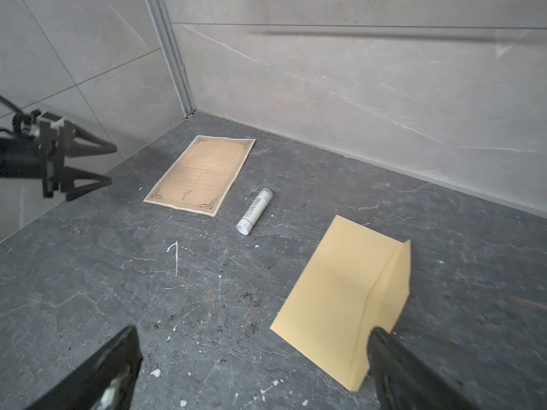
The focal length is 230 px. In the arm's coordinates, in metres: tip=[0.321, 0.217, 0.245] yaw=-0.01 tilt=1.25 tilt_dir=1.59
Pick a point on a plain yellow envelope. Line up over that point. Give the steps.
Plain yellow envelope: pixel (349, 294)
Going straight down, the gripper lands at: (275, 406)
Error right in the image ≈ 0.115 m
Error up in the image ≈ 0.114 m
Image right, in the arm's axes = (cos(yaw), sin(yaw)) = (cos(-0.01), sin(-0.01)) = (1.000, -0.010)
Image up, in the arm's axes = (-sin(yaw), cos(yaw)) = (0.010, 1.000)
Move = error right · image right + error up · image up = 0.115 · (1.000, -0.010) + 0.114 · (0.010, 1.000) = (0.116, 0.113) m
Target = tip + move = (0.321, 0.217) + (0.116, 0.113) = (0.437, 0.330) m
Distance to move = √(0.116² + 0.113²) = 0.162 m
Already lined up (within 0.02 m)? 0.162 ≥ 0.02, so no
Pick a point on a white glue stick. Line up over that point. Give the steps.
White glue stick: pixel (247, 222)
Going straight down, the gripper lands at: (275, 406)
Error right in the image ≈ -0.031 m
Error up in the image ≈ 0.237 m
Image right, in the arm's axes = (cos(yaw), sin(yaw)) = (cos(-0.01), sin(-0.01)) = (1.000, -0.010)
Image up, in the arm's axes = (-sin(yaw), cos(yaw)) = (0.010, 1.000)
Move = error right · image right + error up · image up = -0.031 · (1.000, -0.010) + 0.237 · (0.010, 1.000) = (-0.029, 0.237) m
Target = tip + move = (0.321, 0.217) + (-0.029, 0.237) = (0.292, 0.454) m
Distance to move = √((-0.029)² + 0.237²) = 0.239 m
Already lined up (within 0.02 m)? 0.239 ≥ 0.02, so no
